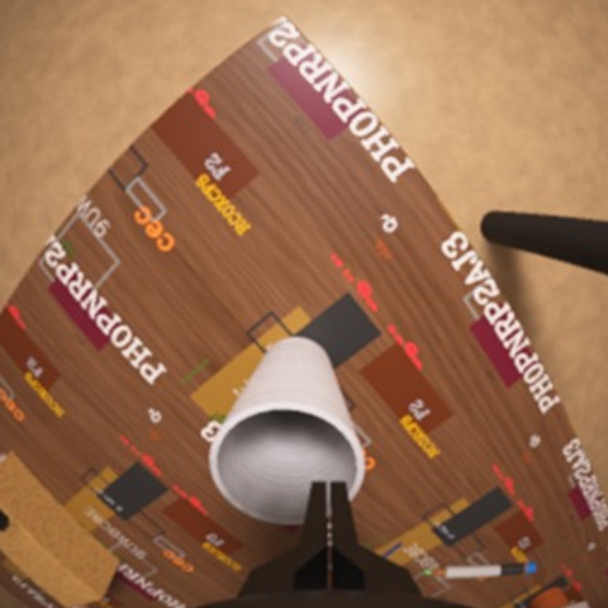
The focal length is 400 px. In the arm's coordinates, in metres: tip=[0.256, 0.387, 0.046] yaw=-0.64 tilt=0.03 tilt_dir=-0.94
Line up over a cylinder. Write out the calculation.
Cylinder: at (547, 601)
Spot straight below the gripper: (324, 416)
Error right in the picture ≈ 0.264 m
Error up in the picture ≈ -0.333 m
Picture right, in the arm's axes = (cos(yaw), sin(yaw)) = (cos(-0.64), sin(-0.64)) = (0.802, -0.597)
Picture up, in the arm's axes = (-sin(yaw), cos(yaw)) = (0.597, 0.802)
Move = error right * picture right + error up * picture up = 0.264 * (0.802, -0.597) + (-0.333) * (0.597, 0.802) = (0.013, -0.425) m
Target = tip + move = (0.256, 0.387) + (0.013, -0.425) = (0.269, -0.038) m
Distance to move = sqrt(0.013^2 + (-0.425)^2) = 0.425 m
Already lined up (within 0.02 m)? 0.425 >= 0.02, so no
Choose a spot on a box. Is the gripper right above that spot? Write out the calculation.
Box: at (41, 534)
Spot straight below the gripper: (324, 416)
Error right in the picture ≈ -0.251 m
Error up in the picture ≈ -0.170 m
Picture right, in the arm's axes = (cos(yaw), sin(yaw)) = (cos(-0.64), sin(-0.64)) = (0.802, -0.597)
Picture up, in the arm's axes = (-sin(yaw), cos(yaw)) = (0.597, 0.802)
Move = error right * picture right + error up * picture up = -0.251 * (0.802, -0.597) + (-0.170) * (0.597, 0.802) = (-0.303, 0.014) m
Target = tip + move = (0.256, 0.387) + (-0.303, 0.014) = (-0.047, 0.401) m
Distance to move = sqrt((-0.303)^2 + 0.014^2) = 0.303 m
Lined up (within 0.02 m)? 0.303 >= 0.02, so no
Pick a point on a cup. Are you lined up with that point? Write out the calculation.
Cup: at (284, 440)
Spot straight below the gripper: (324, 416)
Error right in the picture ≈ -0.022 m
Error up in the picture ≈ -0.050 m
Picture right, in the arm's axes = (cos(yaw), sin(yaw)) = (cos(-0.64), sin(-0.64)) = (0.802, -0.597)
Picture up, in the arm's axes = (-sin(yaw), cos(yaw)) = (0.597, 0.802)
Move = error right * picture right + error up * picture up = -0.022 * (0.802, -0.597) + (-0.050) * (0.597, 0.802) = (-0.047, -0.027) m
Target = tip + move = (0.256, 0.387) + (-0.047, -0.027) = (0.209, 0.360) m
Distance to move = sqrt((-0.047)^2 + (-0.027)^2) = 0.054 m
Lined up (within 0.02 m)? 0.054 >= 0.02, so no
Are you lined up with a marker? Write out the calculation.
Marker: at (482, 570)
Spot straight below the gripper: (324, 416)
Error right in the picture ≈ 0.157 m
Error up in the picture ≈ -0.245 m
Picture right, in the arm's axes = (cos(yaw), sin(yaw)) = (cos(-0.64), sin(-0.64)) = (0.802, -0.597)
Picture up, in the arm's axes = (-sin(yaw), cos(yaw)) = (0.597, 0.802)
Move = error right * picture right + error up * picture up = 0.157 * (0.802, -0.597) + (-0.245) * (0.597, 0.802) = (-0.020, -0.290) m
Target = tip + move = (0.256, 0.387) + (-0.020, -0.290) = (0.236, 0.097) m
Distance to move = sqrt((-0.020)^2 + (-0.290)^2) = 0.291 m
Lined up (within 0.02 m)? 0.291 >= 0.02, so no
